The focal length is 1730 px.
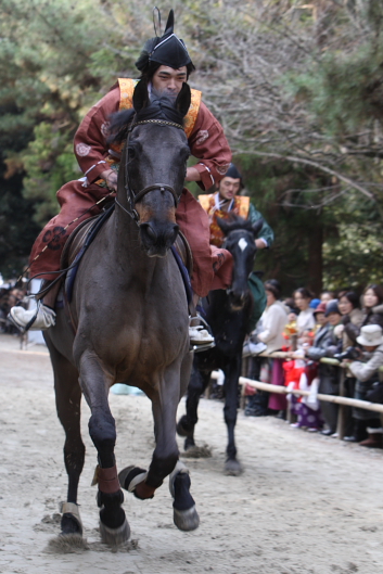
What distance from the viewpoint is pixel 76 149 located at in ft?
37.1

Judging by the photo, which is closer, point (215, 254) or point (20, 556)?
point (20, 556)

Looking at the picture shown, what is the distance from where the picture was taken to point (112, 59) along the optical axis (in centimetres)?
4108

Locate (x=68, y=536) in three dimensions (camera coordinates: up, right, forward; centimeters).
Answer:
(-154, -76, 1067)

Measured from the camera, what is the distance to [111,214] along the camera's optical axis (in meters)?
10.8

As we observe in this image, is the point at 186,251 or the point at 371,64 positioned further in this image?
the point at 371,64

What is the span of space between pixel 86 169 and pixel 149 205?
9.22 feet

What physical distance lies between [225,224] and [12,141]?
2052 inches

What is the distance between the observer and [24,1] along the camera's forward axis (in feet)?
185

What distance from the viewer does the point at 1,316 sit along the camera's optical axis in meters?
73.7

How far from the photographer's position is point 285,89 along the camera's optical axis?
24.4 metres

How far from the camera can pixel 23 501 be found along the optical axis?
1327cm

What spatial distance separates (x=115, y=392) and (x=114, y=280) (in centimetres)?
2144

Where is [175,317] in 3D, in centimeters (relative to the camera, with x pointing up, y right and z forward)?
(-17, -9, 991)

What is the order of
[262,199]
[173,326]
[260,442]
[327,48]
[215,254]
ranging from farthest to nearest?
[262,199], [327,48], [260,442], [215,254], [173,326]

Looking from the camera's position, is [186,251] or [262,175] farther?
[262,175]

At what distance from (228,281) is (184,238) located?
13.8 feet

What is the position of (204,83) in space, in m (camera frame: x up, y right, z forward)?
(3.85, 0.25, 32.58)

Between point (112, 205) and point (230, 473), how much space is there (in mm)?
6292

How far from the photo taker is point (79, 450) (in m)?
12.0

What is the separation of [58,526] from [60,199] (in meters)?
2.34

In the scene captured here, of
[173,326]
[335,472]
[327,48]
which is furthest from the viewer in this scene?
[327,48]

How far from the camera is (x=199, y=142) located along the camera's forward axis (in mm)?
11491
